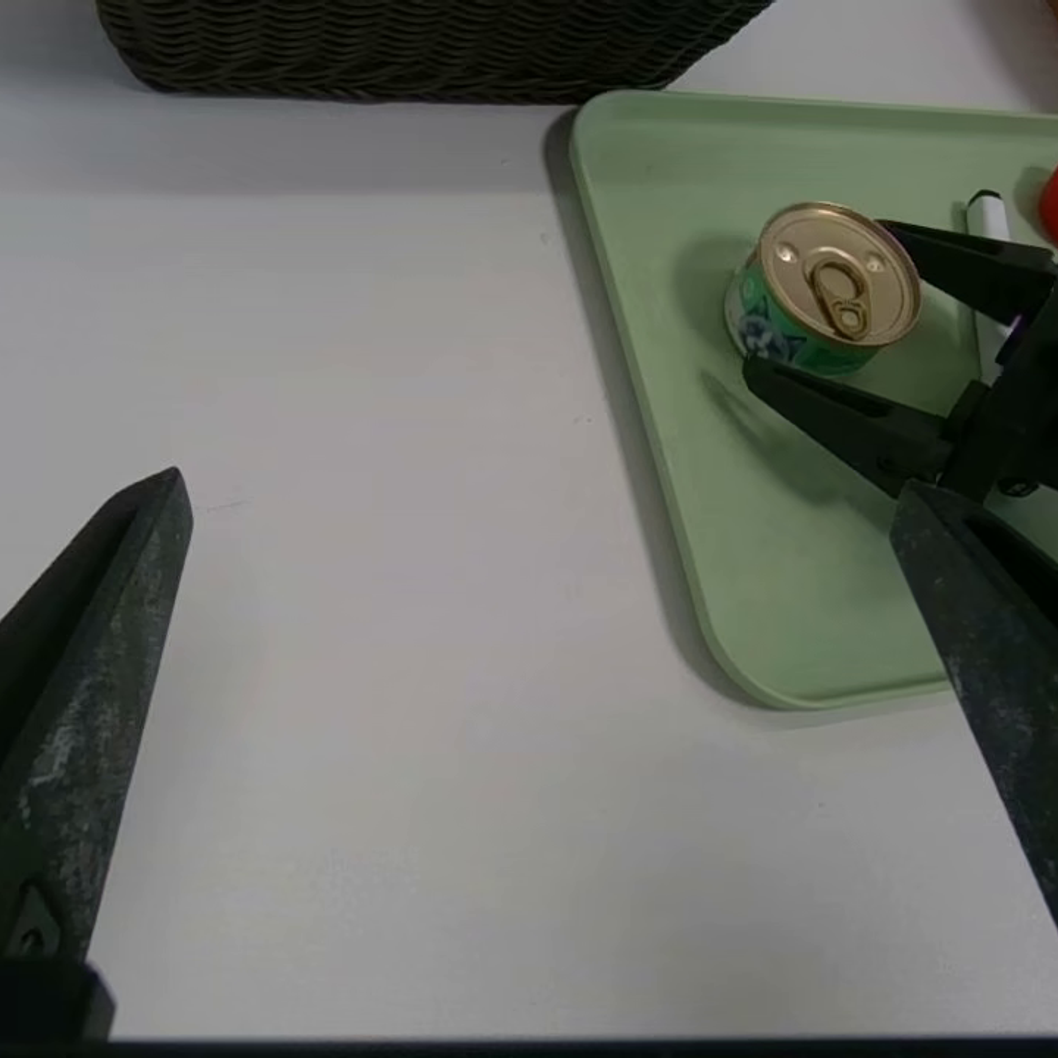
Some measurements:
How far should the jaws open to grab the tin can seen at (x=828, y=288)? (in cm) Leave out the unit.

6.9

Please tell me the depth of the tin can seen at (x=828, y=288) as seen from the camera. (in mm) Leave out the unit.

345

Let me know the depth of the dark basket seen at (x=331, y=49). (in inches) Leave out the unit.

13.6

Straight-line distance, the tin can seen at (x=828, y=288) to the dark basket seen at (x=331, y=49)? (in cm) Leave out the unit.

20.2

